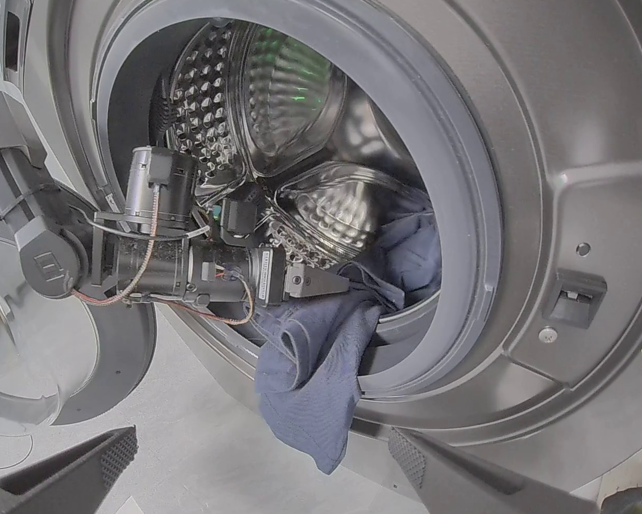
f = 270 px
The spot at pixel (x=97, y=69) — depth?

~126 mm

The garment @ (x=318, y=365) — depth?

~230 mm

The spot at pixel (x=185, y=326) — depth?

~363 mm

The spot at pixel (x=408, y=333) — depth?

~225 mm

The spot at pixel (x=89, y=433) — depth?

~512 mm

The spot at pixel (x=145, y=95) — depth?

~175 mm

